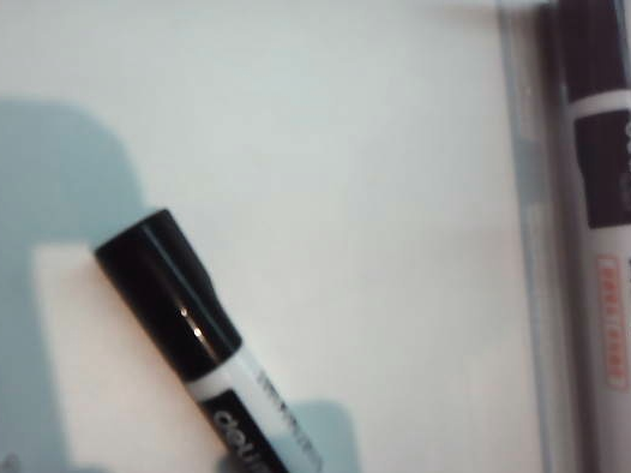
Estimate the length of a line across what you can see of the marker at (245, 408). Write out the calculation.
Actual size ≈ 1.4 cm
Edge pixels: (214, 429), (275, 390)
Size in the image = √((275 - 214)² + (429 - 390)²) = 72 px
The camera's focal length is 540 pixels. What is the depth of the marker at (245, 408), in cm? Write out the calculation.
Depth = focal length · actual size / size in the image = 540 · 1.4 / 72 = 10.5 cm
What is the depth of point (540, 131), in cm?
14.9
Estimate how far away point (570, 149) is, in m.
0.143
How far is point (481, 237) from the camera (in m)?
0.142
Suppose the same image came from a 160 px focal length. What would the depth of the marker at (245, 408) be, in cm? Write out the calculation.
Depth = focal length · actual size / size in the image = 160 · 1.4 / 72 = 3.1 cm
